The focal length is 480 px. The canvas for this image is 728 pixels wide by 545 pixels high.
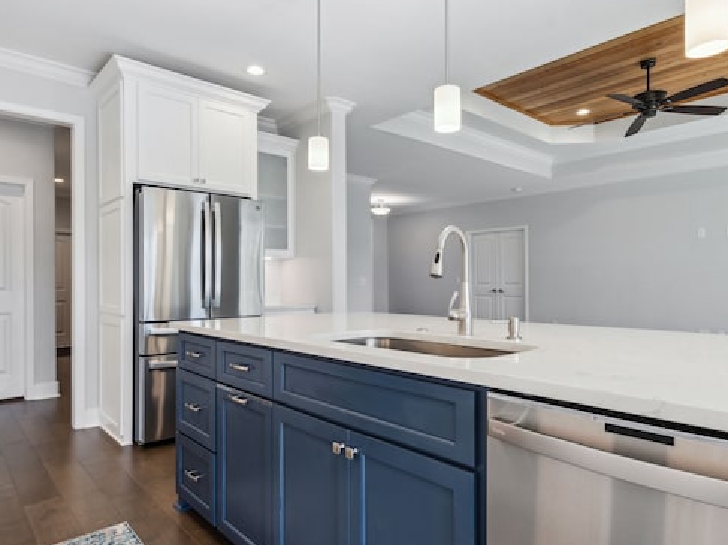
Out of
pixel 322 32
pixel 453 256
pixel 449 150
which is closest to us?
pixel 322 32

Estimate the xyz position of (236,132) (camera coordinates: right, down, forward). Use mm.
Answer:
(-981, -1089, 3760)

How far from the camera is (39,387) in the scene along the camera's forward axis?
4517 millimetres

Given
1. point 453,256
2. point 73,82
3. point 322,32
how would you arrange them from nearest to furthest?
1. point 322,32
2. point 73,82
3. point 453,256

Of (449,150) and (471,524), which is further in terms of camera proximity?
(449,150)

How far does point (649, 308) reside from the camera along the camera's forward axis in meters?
6.49

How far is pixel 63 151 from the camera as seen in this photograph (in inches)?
226

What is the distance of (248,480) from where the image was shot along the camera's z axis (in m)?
1.75

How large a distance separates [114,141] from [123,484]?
87.5 inches

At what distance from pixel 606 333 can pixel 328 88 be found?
2968mm

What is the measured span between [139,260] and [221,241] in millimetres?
563

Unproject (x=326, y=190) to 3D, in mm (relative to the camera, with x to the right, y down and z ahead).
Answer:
(-323, -720, 4224)

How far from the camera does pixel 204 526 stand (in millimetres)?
2115

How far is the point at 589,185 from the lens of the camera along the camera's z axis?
717 cm

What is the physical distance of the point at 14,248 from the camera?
14.8 ft

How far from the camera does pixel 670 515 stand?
0.77 m

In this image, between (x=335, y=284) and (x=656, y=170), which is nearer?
(x=335, y=284)

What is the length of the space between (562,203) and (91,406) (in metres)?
6.81

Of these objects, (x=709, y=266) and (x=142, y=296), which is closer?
(x=142, y=296)

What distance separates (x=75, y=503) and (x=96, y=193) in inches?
87.5

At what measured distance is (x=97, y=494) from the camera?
246 cm

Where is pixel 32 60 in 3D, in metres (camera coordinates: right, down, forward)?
(-2.29, -1.47, 3.39)

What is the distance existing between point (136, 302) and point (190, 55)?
67.4 inches
